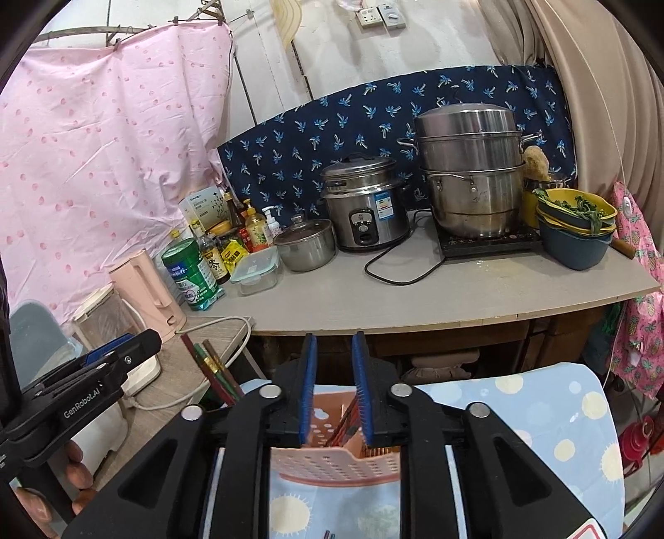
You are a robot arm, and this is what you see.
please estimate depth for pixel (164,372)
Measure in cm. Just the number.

45.9

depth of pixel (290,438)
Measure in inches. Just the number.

2.5

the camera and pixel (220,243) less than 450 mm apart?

No.

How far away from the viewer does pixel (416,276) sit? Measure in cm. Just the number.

58.2

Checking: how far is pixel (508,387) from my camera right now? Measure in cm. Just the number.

29.6

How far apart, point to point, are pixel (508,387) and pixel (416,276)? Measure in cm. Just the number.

34.0

